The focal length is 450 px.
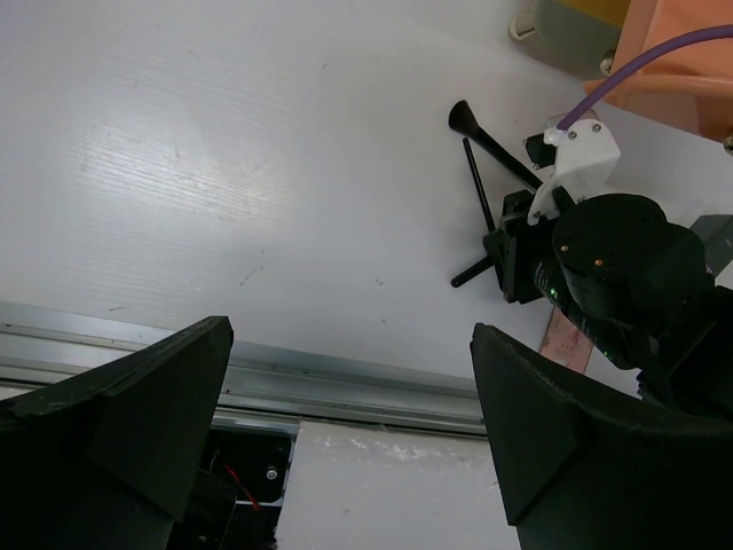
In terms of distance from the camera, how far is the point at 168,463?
106 millimetres

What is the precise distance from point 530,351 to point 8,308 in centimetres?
44.0

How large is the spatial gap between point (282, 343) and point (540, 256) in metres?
0.250

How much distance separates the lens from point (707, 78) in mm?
263

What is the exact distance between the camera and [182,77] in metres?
0.392

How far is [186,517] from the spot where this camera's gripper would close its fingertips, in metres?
0.234

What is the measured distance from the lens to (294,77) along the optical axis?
41.5 centimetres

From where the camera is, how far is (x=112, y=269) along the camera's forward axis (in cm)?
39.7

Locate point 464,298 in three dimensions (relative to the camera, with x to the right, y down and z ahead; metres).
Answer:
(0.105, 0.021, 0.483)

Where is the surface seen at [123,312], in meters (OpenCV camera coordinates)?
(-0.220, 0.030, 0.404)

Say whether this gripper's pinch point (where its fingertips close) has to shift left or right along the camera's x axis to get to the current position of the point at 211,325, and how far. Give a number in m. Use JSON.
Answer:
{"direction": "left", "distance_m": 0.040}

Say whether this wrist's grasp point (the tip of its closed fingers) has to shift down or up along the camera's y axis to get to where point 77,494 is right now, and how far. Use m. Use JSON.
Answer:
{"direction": "down", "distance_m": 0.018}

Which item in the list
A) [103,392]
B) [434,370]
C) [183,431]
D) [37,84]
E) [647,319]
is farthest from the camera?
[434,370]

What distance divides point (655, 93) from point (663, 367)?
6.64 inches

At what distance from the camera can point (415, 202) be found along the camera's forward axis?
45.6 cm

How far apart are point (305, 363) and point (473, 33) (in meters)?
0.375

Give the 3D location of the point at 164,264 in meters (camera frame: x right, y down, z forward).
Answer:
(-0.184, -0.014, 0.407)

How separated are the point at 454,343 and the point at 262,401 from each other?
209mm

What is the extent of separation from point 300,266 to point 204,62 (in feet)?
0.659

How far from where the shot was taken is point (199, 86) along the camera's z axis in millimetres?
397

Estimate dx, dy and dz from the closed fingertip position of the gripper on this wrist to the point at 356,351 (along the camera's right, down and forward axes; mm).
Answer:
(-4, 57, 311)

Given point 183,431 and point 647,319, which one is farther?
point 647,319

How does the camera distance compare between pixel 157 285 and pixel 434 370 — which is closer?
pixel 157 285

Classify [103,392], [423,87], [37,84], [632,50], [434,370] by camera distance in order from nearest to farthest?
[103,392], [632,50], [37,84], [423,87], [434,370]

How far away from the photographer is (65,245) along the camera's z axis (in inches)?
15.20

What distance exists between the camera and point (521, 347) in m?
0.116
